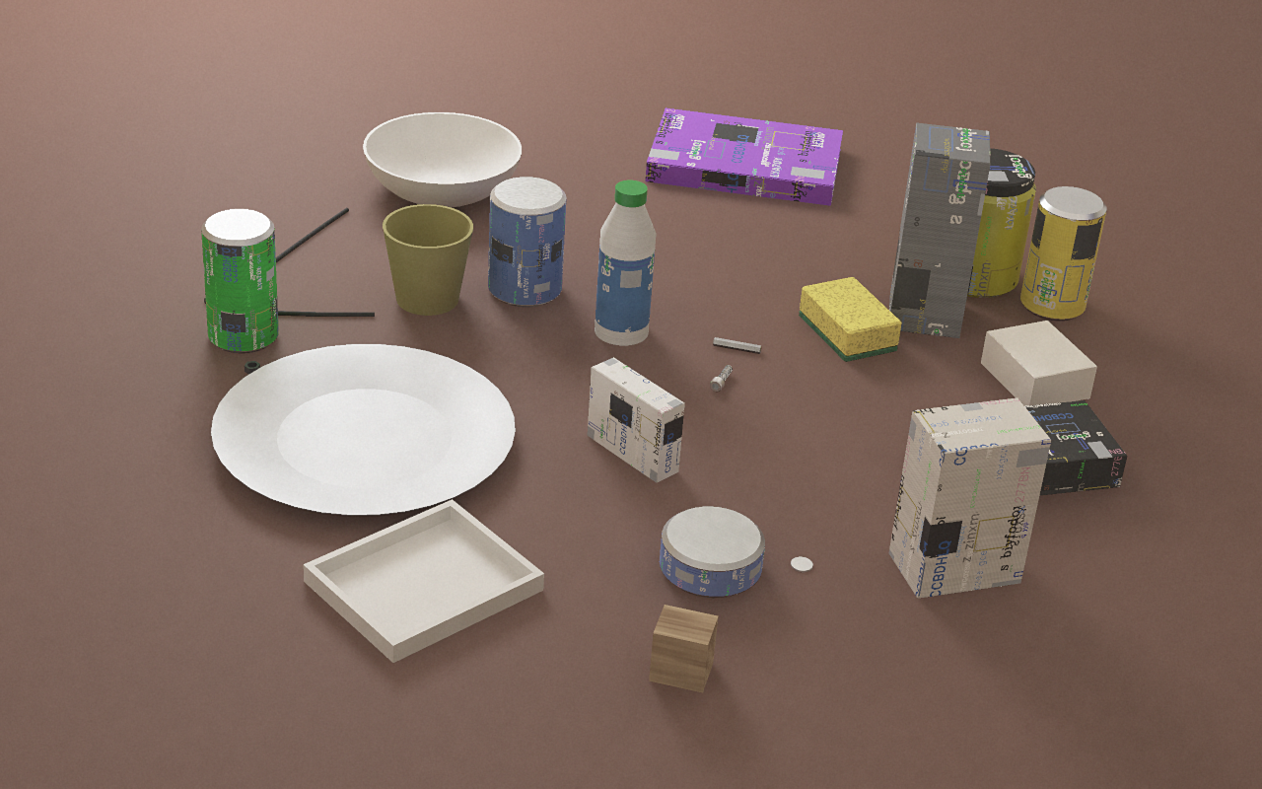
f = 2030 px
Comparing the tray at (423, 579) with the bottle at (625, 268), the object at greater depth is the bottle.
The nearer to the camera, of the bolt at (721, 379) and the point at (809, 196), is the bolt at (721, 379).
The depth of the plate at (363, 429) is 5.9 feet.
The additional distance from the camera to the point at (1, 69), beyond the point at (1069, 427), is 1.8 feet.
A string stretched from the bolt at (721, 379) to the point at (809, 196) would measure 1.3 feet.
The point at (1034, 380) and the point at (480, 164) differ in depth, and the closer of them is the point at (1034, 380).
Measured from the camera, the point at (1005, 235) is 6.7 feet away.
